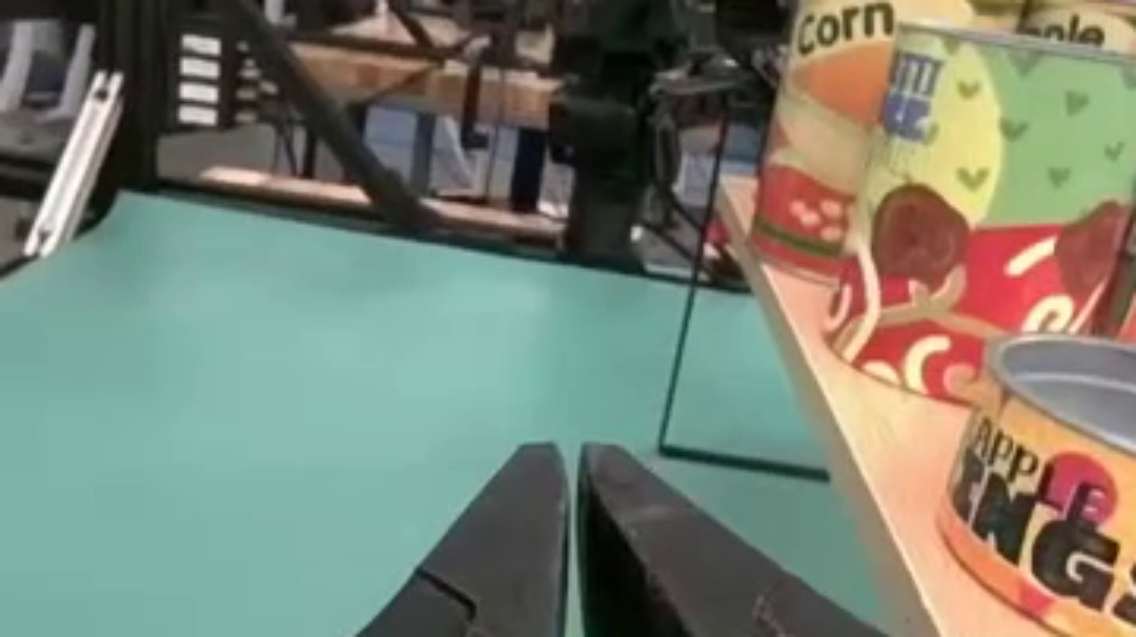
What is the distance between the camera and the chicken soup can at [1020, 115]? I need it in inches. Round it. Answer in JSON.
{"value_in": 9}
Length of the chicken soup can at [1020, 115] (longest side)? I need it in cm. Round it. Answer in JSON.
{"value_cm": 8}
